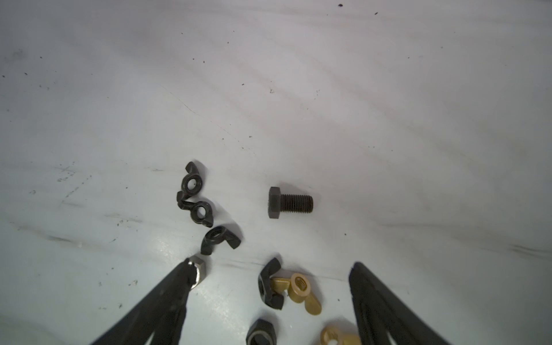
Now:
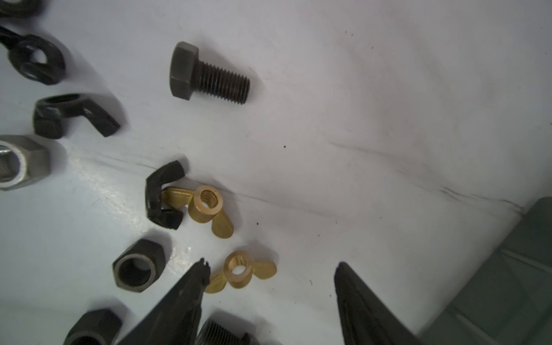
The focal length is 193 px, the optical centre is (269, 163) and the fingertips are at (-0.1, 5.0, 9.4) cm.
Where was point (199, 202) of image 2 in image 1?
[295, 287]
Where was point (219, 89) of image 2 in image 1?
[295, 207]
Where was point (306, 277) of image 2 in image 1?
out of view
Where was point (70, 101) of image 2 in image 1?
[219, 233]
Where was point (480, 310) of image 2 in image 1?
out of view
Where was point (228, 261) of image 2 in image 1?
[322, 335]
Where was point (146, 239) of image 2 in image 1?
[262, 319]
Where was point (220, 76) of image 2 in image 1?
[295, 200]
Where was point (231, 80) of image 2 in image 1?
[301, 200]
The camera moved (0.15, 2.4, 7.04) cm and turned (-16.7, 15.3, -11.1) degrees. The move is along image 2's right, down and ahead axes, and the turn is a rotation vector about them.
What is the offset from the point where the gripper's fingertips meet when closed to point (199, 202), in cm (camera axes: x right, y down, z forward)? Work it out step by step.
In image 1: (295, 287)
Lens distortion: small, but non-square pixels can throw off triangulation
Estimated depth ~ 10.9 cm
Right of the camera ~ -3.9 cm
Down from the camera ~ 2.0 cm
From the fingertips = (right, down, depth) - fingertips = (-3.9, 2.0, 10.9) - (-0.1, 5.0, 9.4) = (-3.8, -3.0, 1.5) cm
Between the fingers? no
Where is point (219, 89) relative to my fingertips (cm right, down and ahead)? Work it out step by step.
In image 1: (295, 207)
Lens distortion: small, but non-square pixels can throw off triangulation
Estimated depth ~ 10.5 cm
Right of the camera ~ -2.7 cm
Down from the camera ~ -3.8 cm
From the fingertips = (right, down, depth) - fingertips = (-2.7, -3.8, 10.5) - (-0.1, 5.0, 9.4) = (-2.6, -8.8, 1.1) cm
Between the fingers? no
